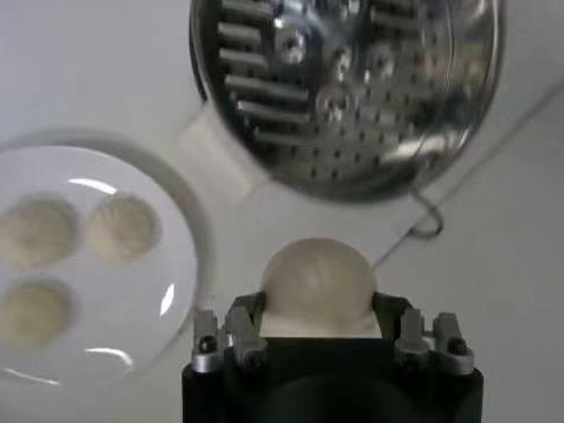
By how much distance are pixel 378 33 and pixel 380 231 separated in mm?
319

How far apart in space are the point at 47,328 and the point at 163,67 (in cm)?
38.1

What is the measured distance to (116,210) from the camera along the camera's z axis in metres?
0.510

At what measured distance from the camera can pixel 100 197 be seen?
502 millimetres

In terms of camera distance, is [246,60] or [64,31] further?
[64,31]

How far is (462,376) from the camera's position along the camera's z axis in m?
0.142

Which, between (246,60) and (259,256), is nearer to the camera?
(246,60)

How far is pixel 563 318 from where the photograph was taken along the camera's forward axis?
49.7cm

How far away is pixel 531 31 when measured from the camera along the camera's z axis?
0.606 meters

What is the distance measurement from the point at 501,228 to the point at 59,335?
640 mm

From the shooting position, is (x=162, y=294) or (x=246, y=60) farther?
(x=162, y=294)

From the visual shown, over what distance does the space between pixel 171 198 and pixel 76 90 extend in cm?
17.4

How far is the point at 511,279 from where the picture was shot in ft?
1.612

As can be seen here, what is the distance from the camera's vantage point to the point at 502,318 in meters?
0.492

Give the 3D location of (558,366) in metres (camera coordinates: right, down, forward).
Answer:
(0.397, 0.222, 0.513)

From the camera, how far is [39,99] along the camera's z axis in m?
0.471

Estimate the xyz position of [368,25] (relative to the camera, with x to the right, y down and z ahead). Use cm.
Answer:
(9.2, -19.8, 39.6)

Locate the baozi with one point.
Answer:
(317, 282)
